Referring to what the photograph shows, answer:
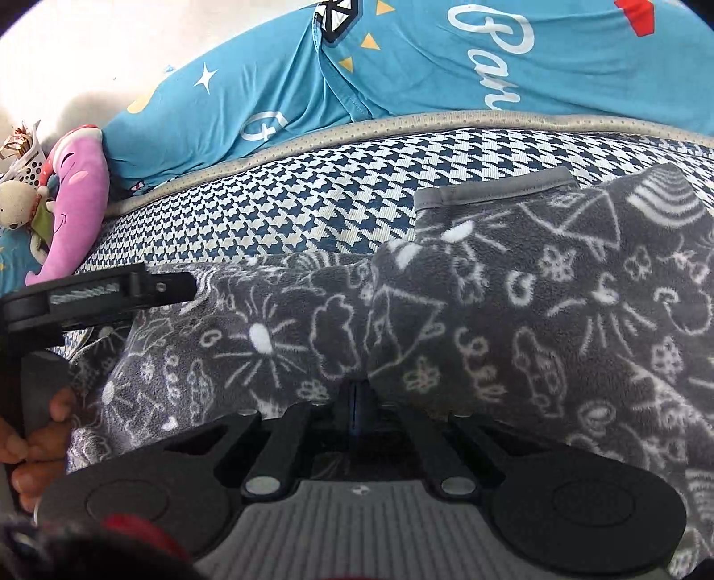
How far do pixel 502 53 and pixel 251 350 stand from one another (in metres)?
0.345

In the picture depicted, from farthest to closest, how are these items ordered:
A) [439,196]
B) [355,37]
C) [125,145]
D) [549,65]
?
[125,145] > [355,37] > [549,65] > [439,196]

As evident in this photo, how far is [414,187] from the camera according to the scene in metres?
0.243

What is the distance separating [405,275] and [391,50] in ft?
0.962

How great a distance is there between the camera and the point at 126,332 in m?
0.234

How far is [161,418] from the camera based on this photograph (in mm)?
169

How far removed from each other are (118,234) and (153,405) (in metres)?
0.417

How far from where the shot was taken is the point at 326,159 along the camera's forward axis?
31.3 centimetres

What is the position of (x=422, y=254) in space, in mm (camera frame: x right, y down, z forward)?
(25, -21, 127)

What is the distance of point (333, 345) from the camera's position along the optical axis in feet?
0.494

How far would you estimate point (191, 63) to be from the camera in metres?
0.348

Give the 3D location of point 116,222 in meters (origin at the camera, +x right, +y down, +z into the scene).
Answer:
(-0.451, -0.161, 0.479)

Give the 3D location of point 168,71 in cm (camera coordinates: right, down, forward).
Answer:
(-35.0, -43.6, 41.3)

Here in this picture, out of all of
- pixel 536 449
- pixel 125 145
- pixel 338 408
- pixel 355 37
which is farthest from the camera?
pixel 125 145

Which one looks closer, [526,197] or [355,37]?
[526,197]

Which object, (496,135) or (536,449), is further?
(496,135)

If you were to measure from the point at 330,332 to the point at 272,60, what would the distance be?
1.177 ft

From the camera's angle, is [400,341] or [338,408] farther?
[400,341]

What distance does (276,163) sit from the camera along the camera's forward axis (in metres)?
0.358

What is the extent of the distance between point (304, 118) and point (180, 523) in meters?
0.406

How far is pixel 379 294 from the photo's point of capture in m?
0.137

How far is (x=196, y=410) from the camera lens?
0.163 m

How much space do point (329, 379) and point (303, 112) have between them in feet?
1.095
